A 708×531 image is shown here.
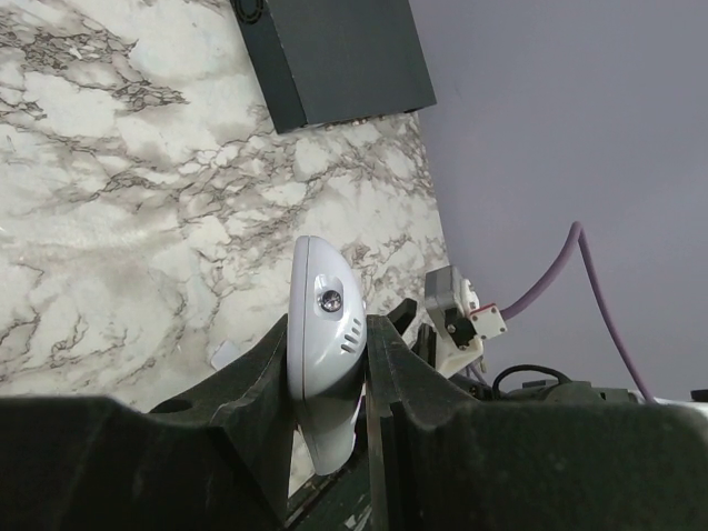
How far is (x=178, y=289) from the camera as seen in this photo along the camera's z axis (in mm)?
346

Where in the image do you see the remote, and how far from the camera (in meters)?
[322, 316], 0.105 meters

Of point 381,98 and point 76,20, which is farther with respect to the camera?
point 381,98

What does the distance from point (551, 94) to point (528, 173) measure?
136mm

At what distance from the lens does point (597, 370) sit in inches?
31.57

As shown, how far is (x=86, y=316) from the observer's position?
285 millimetres

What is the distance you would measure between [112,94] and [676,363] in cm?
88.7

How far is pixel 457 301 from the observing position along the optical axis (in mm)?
282

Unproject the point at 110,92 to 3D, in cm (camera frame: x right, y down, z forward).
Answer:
(-18.2, -12.9, 32.4)

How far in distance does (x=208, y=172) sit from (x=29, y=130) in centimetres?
13.8

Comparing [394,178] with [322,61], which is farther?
[394,178]

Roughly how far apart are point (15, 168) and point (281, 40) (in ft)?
0.904

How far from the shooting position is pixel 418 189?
2.587 feet

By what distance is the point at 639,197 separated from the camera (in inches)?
27.87

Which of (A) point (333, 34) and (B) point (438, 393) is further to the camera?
(A) point (333, 34)

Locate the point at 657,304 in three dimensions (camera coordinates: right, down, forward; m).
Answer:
(0.514, 0.067, 0.726)

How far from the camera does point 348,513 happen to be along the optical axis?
481mm

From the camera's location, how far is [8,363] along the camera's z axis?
0.246 m
